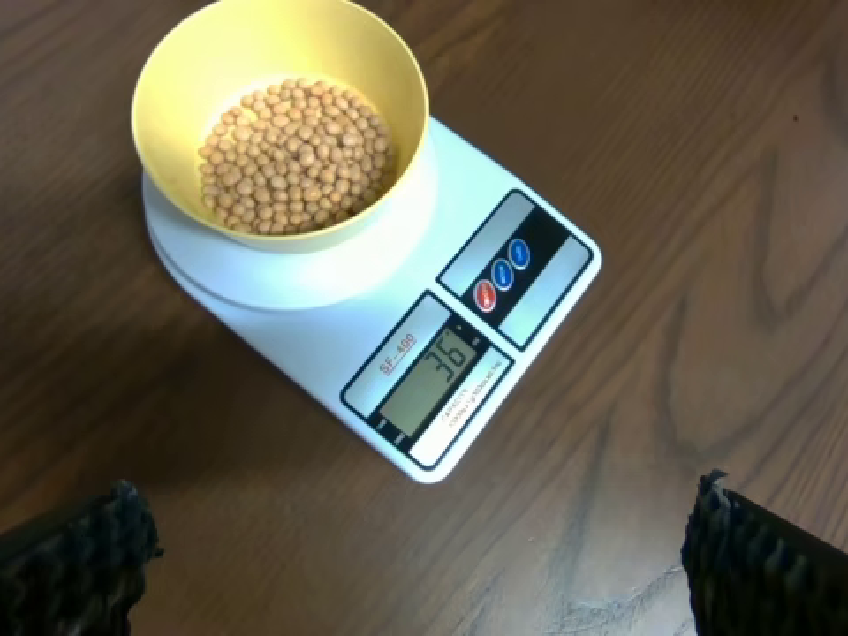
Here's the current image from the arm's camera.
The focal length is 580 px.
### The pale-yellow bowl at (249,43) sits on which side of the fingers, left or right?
left

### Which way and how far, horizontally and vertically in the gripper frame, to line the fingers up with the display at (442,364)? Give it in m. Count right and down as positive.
(0.009, 0.067)

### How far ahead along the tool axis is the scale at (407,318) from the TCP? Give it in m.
0.176

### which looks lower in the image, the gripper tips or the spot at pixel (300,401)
the gripper tips

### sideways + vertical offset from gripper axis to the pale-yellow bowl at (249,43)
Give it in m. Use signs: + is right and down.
(-0.080, -0.071)

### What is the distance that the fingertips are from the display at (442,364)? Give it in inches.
7.0

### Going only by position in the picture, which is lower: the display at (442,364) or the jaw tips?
the jaw tips

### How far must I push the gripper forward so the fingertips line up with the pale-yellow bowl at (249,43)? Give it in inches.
8.7

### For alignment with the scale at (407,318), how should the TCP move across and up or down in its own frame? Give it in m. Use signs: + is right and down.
(-0.008, 0.049)

